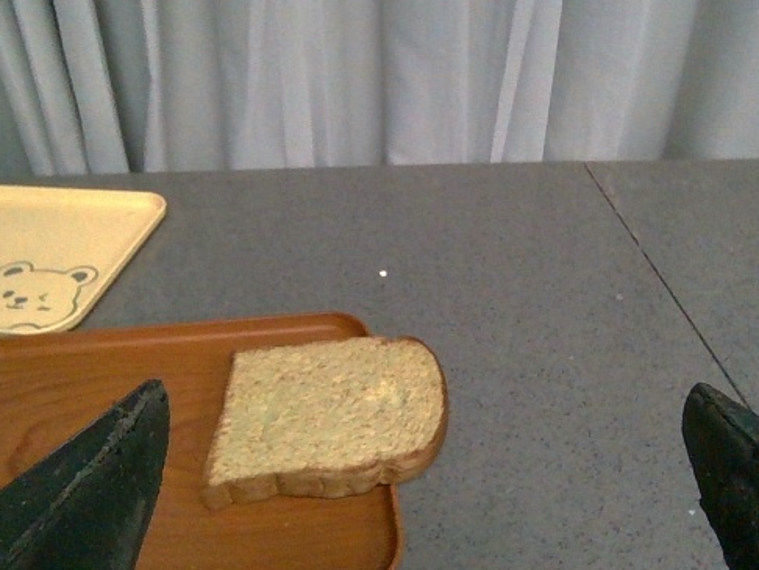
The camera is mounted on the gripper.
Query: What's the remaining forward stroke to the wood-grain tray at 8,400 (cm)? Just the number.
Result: 23.8
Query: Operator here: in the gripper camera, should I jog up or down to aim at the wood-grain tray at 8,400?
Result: down
